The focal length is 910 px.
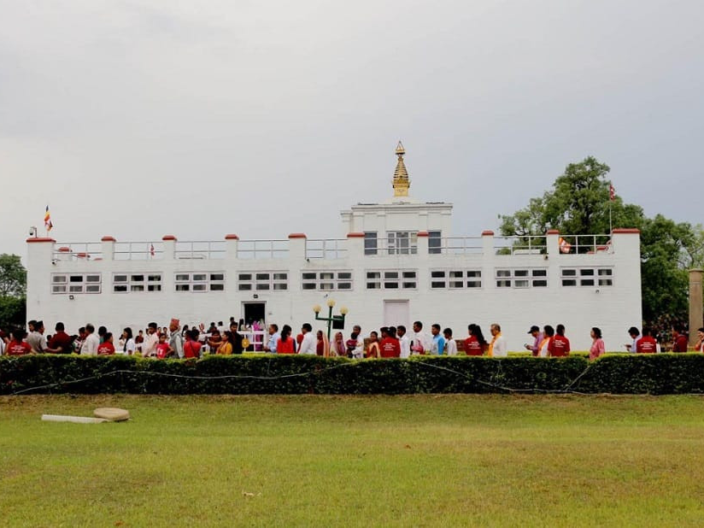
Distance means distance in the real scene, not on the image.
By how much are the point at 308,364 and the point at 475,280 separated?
20655mm

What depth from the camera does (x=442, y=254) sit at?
39115 millimetres

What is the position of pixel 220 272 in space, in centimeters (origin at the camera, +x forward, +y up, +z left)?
(3949, -39, 569)

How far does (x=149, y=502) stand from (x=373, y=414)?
8660 millimetres

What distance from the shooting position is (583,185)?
5174cm

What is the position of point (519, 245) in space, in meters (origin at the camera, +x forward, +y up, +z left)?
(50.44, 1.01, -9.24)

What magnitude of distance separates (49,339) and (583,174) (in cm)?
3738

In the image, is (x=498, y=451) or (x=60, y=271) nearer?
(x=498, y=451)

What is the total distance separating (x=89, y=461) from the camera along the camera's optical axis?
433 inches

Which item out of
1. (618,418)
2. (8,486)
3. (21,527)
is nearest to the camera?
(21,527)

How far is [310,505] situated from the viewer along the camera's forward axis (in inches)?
347

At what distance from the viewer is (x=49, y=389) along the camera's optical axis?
19.2m

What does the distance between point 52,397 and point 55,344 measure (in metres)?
1.39

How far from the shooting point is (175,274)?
3951 centimetres

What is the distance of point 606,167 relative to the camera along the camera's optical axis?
169 ft

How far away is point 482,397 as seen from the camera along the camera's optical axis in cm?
1868

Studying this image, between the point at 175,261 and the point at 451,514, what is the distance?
32.3 metres

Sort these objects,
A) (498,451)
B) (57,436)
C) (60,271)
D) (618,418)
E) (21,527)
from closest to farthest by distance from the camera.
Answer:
(21,527) < (498,451) < (57,436) < (618,418) < (60,271)

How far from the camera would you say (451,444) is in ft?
40.9

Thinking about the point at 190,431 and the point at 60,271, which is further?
the point at 60,271

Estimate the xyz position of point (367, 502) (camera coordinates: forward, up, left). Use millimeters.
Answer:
(8934, -2336, -154)

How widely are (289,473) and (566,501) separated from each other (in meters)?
3.06

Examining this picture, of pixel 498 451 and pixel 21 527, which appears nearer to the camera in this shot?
pixel 21 527
